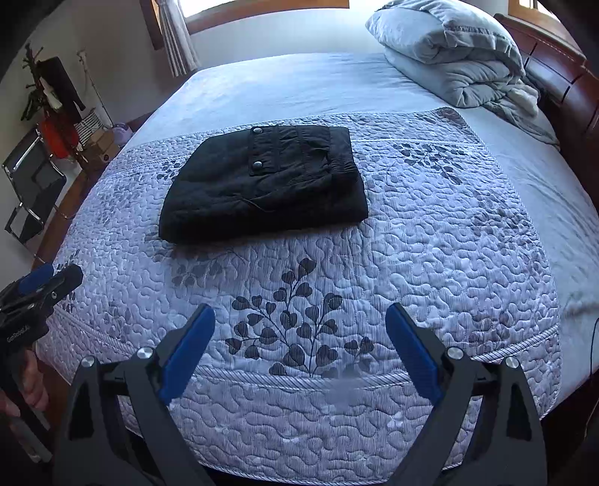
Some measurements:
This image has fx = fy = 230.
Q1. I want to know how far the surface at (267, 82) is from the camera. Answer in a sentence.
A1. The camera is separated from the surface at (267, 82) by 837 mm.

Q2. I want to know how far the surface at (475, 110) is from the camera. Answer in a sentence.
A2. The camera is separated from the surface at (475, 110) by 567 mm.

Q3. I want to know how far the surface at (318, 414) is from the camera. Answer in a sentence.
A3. The camera is separated from the surface at (318, 414) by 234 mm.

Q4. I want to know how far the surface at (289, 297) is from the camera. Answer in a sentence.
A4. The camera is separated from the surface at (289, 297) by 318 mm.

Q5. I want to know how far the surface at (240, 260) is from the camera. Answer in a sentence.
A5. The camera is separated from the surface at (240, 260) by 359 mm.

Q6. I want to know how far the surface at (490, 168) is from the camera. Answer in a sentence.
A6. The camera is separated from the surface at (490, 168) by 412 mm.

